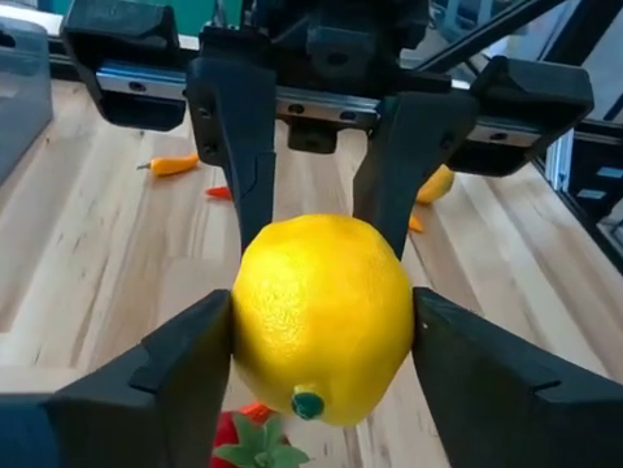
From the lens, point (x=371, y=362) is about 4 in away.
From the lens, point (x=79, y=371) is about 10 in away.
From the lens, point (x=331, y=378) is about 4 in away.
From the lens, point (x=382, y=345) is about 4 in away.
